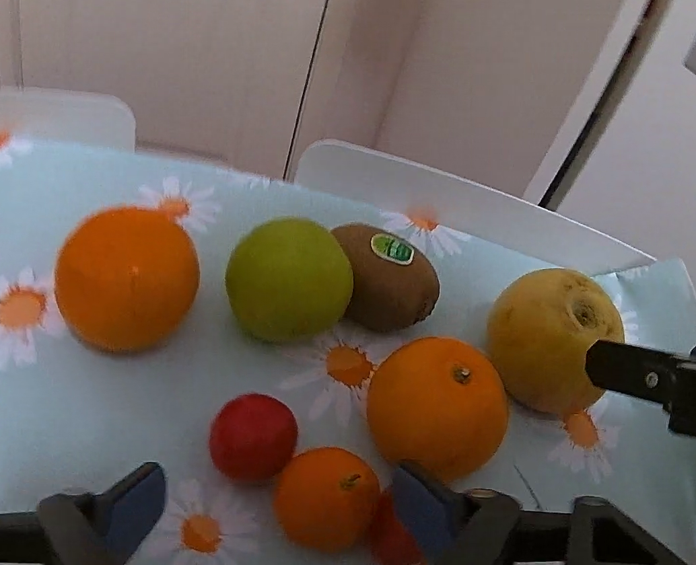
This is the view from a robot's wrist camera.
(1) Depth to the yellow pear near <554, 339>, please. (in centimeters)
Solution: 21.5 cm
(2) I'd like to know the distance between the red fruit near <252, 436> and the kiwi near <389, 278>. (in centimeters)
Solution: 10.0 cm
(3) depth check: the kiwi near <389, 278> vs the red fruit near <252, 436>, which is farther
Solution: the kiwi
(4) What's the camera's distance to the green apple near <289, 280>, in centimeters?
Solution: 19.7 cm
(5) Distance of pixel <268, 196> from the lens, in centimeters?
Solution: 29.7 cm
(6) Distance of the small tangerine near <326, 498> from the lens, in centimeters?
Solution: 15.2 cm
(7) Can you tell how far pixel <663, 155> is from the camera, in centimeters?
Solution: 35.5 cm
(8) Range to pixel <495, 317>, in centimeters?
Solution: 24.6 cm
